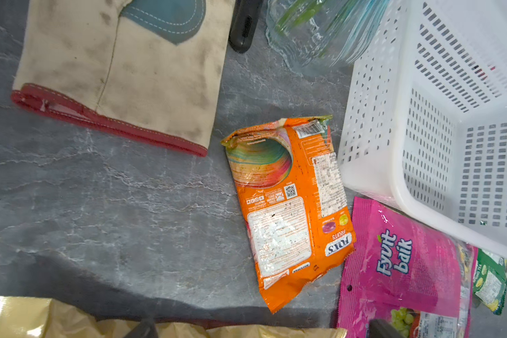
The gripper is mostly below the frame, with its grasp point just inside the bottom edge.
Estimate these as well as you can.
What's the straight-line gap from fingertip to the purple candy bag located at [407, 270]? No need to be exact. Tell me briefly. It's 28 centimeters.
How should I move, left or right, to get my gripper in line with the orange bag located at [280, 155]? Tell me briefly. Pretty sure it's right.
What's the distance from my viewpoint to the orange bag located at [280, 155]? No need to be exact. Tell me briefly. Roughly 22 centimeters from the viewpoint.
Measure how far the orange bag located at [280, 155] sits above or below the gripper's centerline in the wrist view. No need to be exact. Tell me briefly. About 3 centimeters up.
